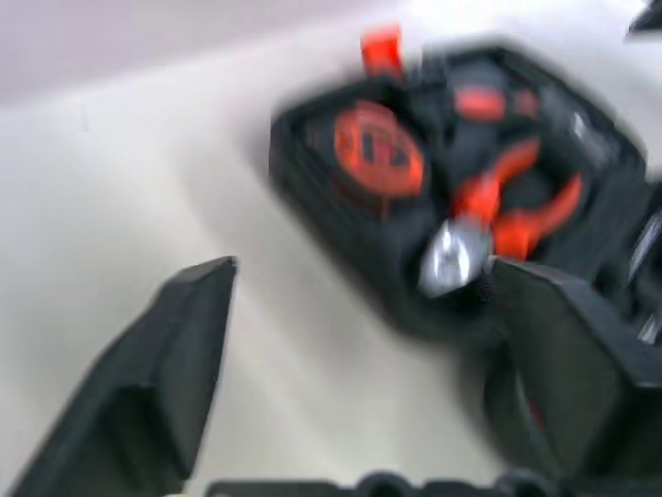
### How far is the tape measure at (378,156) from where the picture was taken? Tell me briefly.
7.4 inches from the camera.

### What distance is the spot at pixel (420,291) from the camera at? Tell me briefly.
Roughly 6.3 inches from the viewpoint.

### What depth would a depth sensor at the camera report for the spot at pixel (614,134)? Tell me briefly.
10.2 inches from the camera.

